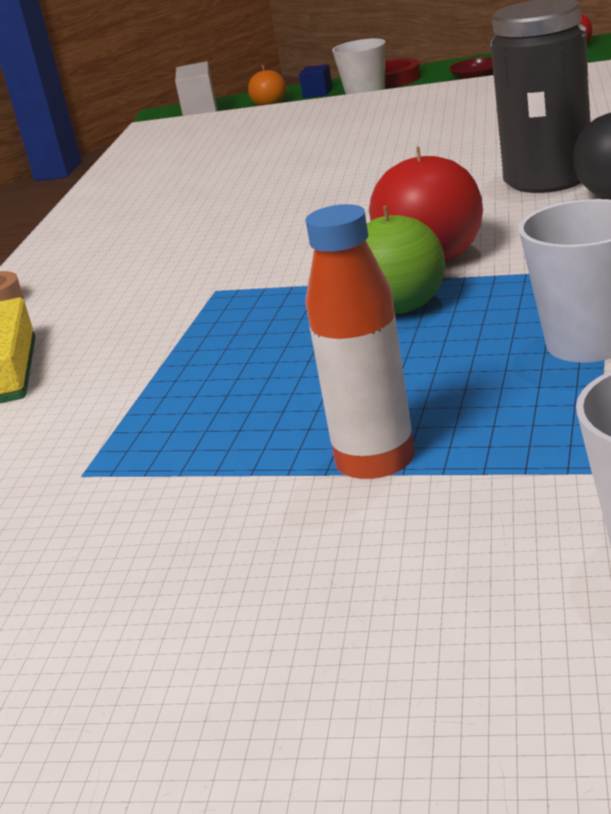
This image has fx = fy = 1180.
Query: Report the depth value at the jar @ (540, 92).
Result: Its depth is about 0.924 m.
Query: Say whether point (391, 780) is located less than 0.3 m from the camera that shot this. (Y/N)
Result: N
Query: Which object has the greater depth, point (609, 447) or point (149, 68)?
Result: Point (149, 68) lies farther out.
Query: How far is the bottle @ (356, 346) from me, looking through this camera?
Result: 0.597 m or so.
Query: which of point (397, 425) and point (519, 110) does the camera see from farther away
Result: Point (519, 110), I'd say.
Query: Estimate depth: point (325, 211).
Result: Around 0.593 m.
Query: The bottle @ (356, 346) and the jar @ (540, 92): distance?
Result: approx 0.422 m
Query: Work out how far point (387, 229) is from the camera's viewpoint.
Result: Estimated at 0.780 m.
